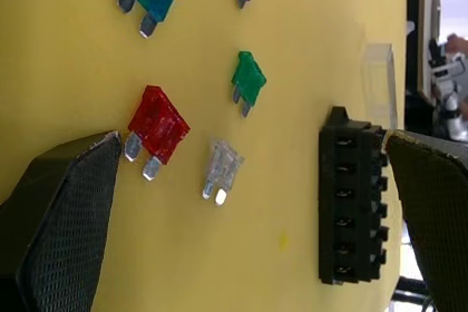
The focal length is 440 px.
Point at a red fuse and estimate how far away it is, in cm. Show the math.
Position in the image: (156, 127)
Edges: (132, 161), (171, 104)
Apparent size = √((171 − 132)² + (161 − 104)²) = 69 px
Physical size ≈ 1.8 cm
Depth = focal length × physical size / apparent size = 440 × 1.8 / 69 = 11.5 cm
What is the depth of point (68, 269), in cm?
7.0
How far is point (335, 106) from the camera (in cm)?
28.6
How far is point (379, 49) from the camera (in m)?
0.372
